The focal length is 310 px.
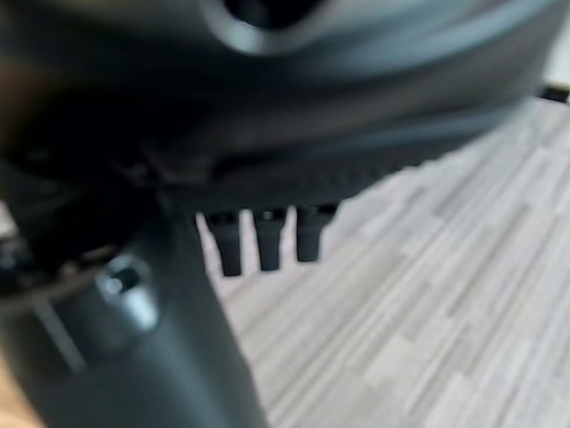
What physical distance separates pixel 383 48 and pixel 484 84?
0.020 m

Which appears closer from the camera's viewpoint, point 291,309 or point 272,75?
point 272,75

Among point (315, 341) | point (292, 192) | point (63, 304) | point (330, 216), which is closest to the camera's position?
point (63, 304)

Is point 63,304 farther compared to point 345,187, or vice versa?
point 345,187

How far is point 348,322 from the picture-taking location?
1.832ft

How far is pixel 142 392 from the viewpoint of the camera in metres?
0.053

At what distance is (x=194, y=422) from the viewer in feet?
0.200

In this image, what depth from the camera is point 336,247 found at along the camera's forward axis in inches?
26.00

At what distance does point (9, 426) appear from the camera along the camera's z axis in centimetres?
26.9

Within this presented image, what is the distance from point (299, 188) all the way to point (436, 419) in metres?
0.538

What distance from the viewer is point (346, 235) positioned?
677mm

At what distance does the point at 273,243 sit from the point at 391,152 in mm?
69

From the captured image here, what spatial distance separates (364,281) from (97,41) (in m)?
0.614

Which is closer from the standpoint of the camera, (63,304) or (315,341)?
(63,304)

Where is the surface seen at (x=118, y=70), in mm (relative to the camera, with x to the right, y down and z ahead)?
(-24, -21, 45)

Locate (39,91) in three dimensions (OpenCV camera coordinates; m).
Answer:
(-0.036, -0.018, 0.045)

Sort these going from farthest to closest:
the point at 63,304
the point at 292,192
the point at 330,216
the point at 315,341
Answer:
the point at 315,341 → the point at 330,216 → the point at 292,192 → the point at 63,304

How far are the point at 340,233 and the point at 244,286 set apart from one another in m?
0.236

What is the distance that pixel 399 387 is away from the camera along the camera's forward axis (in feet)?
1.594

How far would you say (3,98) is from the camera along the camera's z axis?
45mm

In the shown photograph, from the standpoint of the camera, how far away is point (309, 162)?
61mm

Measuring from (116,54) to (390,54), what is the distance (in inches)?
1.54

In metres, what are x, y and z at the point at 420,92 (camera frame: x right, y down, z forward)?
(0.022, -0.020, 0.053)
